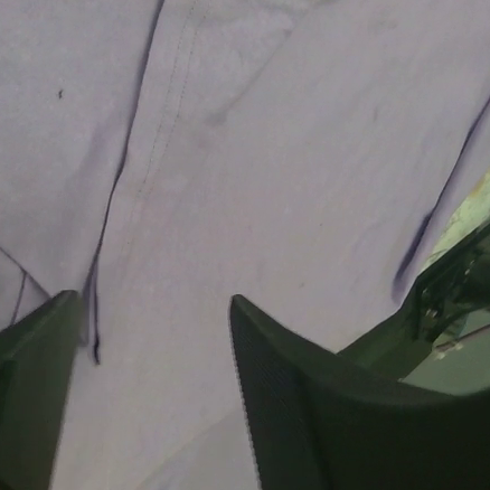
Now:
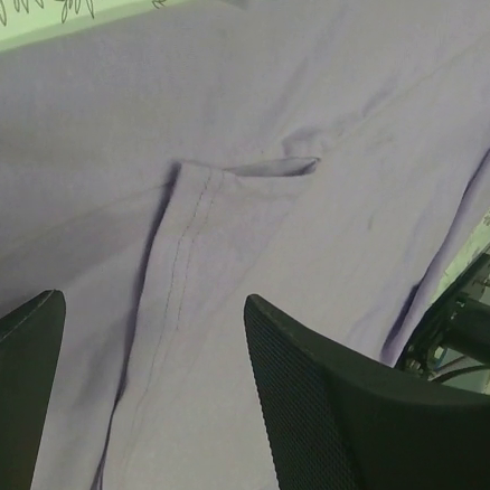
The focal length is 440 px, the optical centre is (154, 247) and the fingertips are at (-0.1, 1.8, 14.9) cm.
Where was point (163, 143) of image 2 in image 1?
out of view
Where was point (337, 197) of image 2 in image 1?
[339, 64]
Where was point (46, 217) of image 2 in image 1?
out of view
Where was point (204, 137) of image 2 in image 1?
out of view
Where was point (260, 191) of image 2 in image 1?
out of view
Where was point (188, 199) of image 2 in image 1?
out of view
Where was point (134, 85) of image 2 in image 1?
out of view
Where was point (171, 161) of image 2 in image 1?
out of view
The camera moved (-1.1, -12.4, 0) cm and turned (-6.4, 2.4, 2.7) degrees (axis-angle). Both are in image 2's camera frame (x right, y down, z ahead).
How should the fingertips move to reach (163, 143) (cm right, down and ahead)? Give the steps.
Match in image 1: out of view, so can't triangulate
Depth ≈ 17.0 cm
Right of the camera = (x - centre x) · depth / focal length = (163 - 154) · 17.0 / 440 = 0.3 cm
Down from the camera = (y - centre y) · depth / focal length = (143 - 247) · 17.0 / 440 = -4.0 cm
Offset = (right, down, depth) - fingertips = (0.3, -4.0, 17.0) - (-0.1, 1.8, 14.9) = (0.4, -5.8, 2.1) cm
Is that point where the fingertips would close? no
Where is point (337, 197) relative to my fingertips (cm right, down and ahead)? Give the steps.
Match in image 1: (339, 64)
Lens distortion: small
With the camera's turn undone = (339, 64) rotated by (6.4, -2.4, -2.7) degrees = (317, -2)
Disparity in y = -2 - 197 = -199 px
Pixels from centre = -2 - 247 = -249 px
Depth = (focal length · move down - pixels from centre · move ahead) / disparity = (440 · (-12.4) - (-249) · 0) / (-199) = (-5456 - 0) / (-199) = -5456 / (-199) = 27.4 cm
Right of the camera = (x - centre x) · depth / focal length = (337 - 154) · 27.4 / 440 = 11.4 cm
Down from the camera = (y - centre y) · depth / focal length = (197 - 247) · 27.4 / 440 = -3.1 cm
Offset = (right, down, depth) - fingertips = (11.4, -3.1, 27.4) - (-0.1, 1.8, 14.9) = (11.5, -4.9, 12.5) cm
Is that point where the fingertips would close? no
